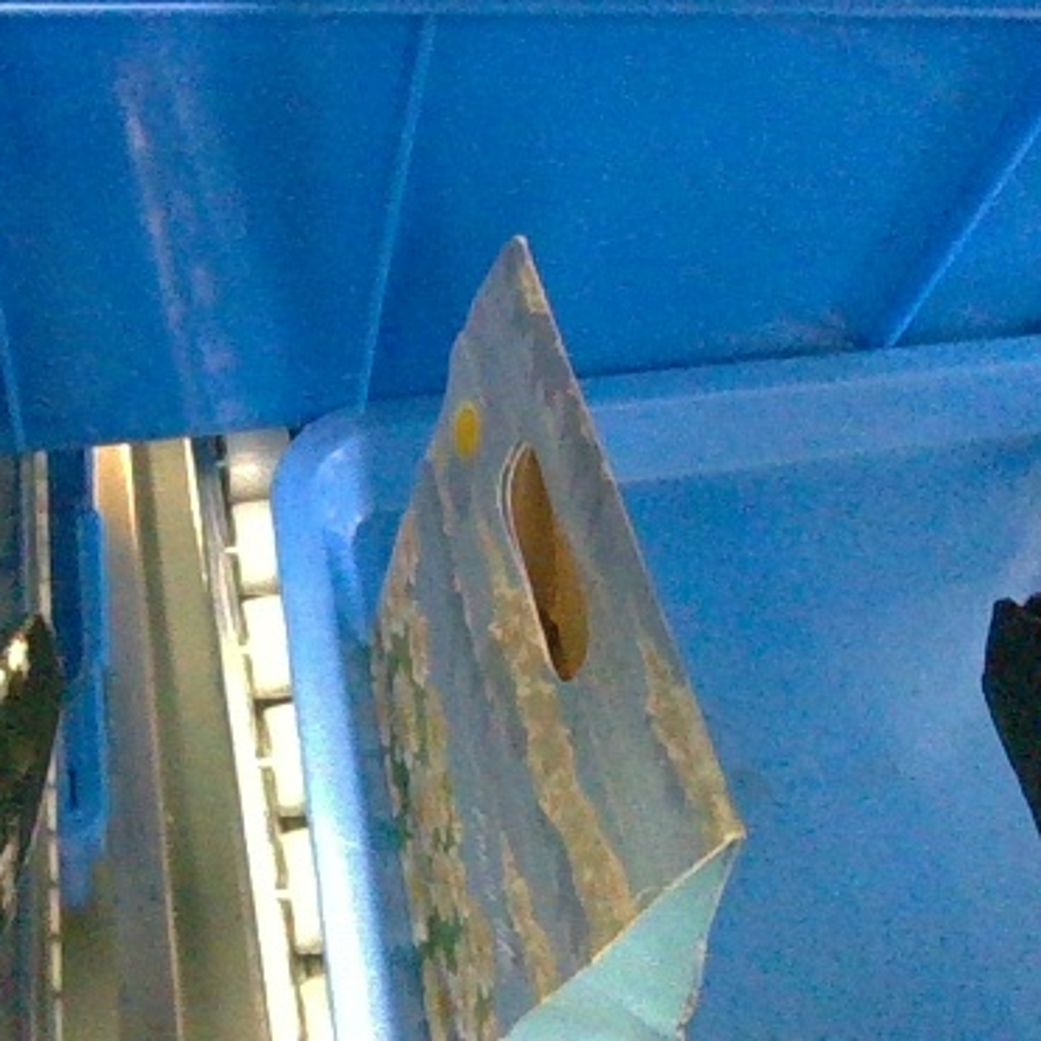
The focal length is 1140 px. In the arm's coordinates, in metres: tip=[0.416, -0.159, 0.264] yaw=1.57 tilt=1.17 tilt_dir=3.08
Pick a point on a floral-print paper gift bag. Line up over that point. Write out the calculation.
Floral-print paper gift bag: at (571, 831)
Going straight down, the gripper lands at: (381, 980)
Gap right in the image ≈ 0.024 m
Gap up in the image ≈ 0.010 m
Image right, in the arm's axes = (cos(yaw), sin(yaw)) = (cos(1.57), sin(1.57)) = (0.001, 1.000)
Image up, in the arm's axes = (-sin(yaw), cos(yaw)) = (-1.000, 0.001)
Move = gap right * image right + gap up * image up = 0.024 * (0.001, 1.000) + 0.010 * (-1.000, 0.001) = (-0.010, 0.024) m
Goal = tip + move = (0.416, -0.159) + (-0.010, 0.024) = (0.406, -0.135) m
Distance to move = sqrt((-0.010)^2 + 0.024^2) = 0.026 m
Lined up before moving (within 0.02 m)? 0.026 >= 0.02, so no
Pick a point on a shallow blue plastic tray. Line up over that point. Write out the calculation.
Shallow blue plastic tray: at (840, 514)
Going straight down, the gripper lands at: (381, 980)
Gap right in the image ≈ 0.158 m
Gap up in the image ≈ 0.152 m
Image right, in the arm's axes = (cos(yaw), sin(yaw)) = (cos(1.57), sin(1.57)) = (0.001, 1.000)
Image up, in the arm's axes = (-sin(yaw), cos(yaw)) = (-1.000, 0.001)
Move = gap right * image right + gap up * image up = 0.158 * (0.001, 1.000) + 0.152 * (-1.000, 0.001) = (-0.152, 0.158) m
Goal = tip + move = (0.416, -0.159) + (-0.152, 0.158) = (0.264, -0.001) m
Distance to move = sqrt((-0.152)^2 + 0.158^2) = 0.219 m
Lined up before moving (within 0.02 m)? 0.219 >= 0.02, so no
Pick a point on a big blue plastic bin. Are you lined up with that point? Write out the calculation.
Big blue plastic bin: at (921, 32)
Going straight down, the gripper lands at: (381, 980)
Gap right in the image ≈ 0.130 m
Gap up in the image ≈ 0.211 m
Image right, in the arm's axes = (cos(yaw), sin(yaw)) = (cos(1.57), sin(1.57)) = (0.001, 1.000)
Image up, in the arm's axes = (-sin(yaw), cos(yaw)) = (-1.000, 0.001)
Move = gap right * image right + gap up * image up = 0.130 * (0.001, 1.000) + 0.211 * (-1.000, 0.001) = (-0.211, 0.130) m
Goal = tip + move = (0.416, -0.159) + (-0.211, 0.130) = (0.205, -0.029) m
Distance to move = sqrt((-0.211)^2 + 0.130^2) = 0.248 m
Lined up (within 0.02 m)? 0.248 >= 0.02, so no
